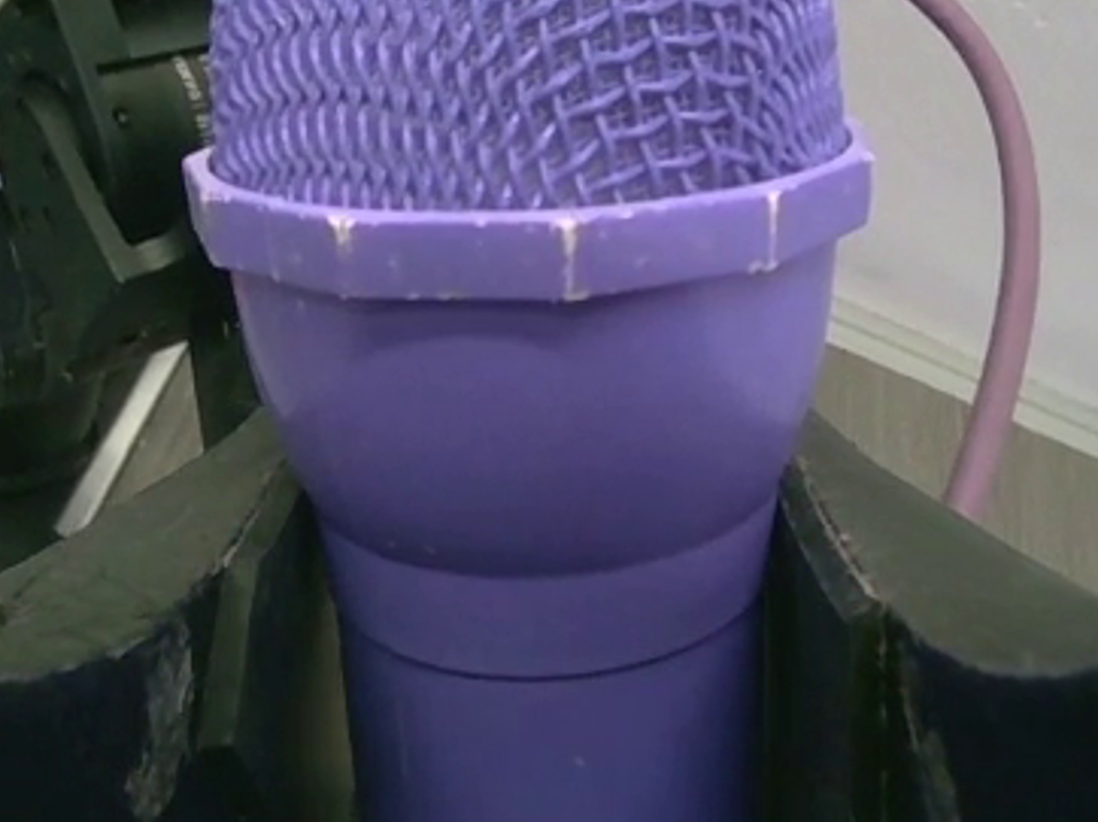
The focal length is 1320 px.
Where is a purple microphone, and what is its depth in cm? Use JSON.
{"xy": [532, 171], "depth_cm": 7.9}
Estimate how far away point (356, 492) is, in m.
0.089
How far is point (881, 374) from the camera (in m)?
0.689
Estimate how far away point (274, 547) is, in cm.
9.5
